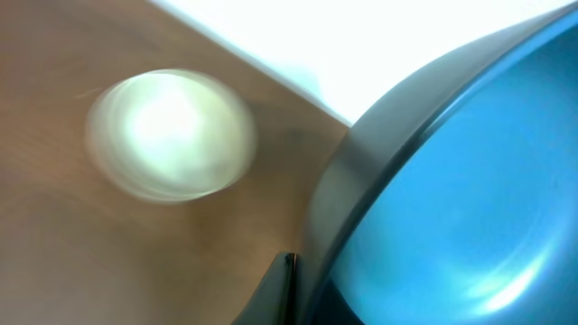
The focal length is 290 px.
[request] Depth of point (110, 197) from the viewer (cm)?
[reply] 33.9 cm
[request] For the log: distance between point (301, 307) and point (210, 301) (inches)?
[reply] 12.7 in
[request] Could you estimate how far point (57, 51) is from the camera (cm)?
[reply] 37.9 cm
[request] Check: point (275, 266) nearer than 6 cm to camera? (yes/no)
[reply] no
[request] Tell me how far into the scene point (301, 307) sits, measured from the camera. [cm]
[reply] 6.6 cm
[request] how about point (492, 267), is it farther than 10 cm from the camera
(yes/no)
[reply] yes
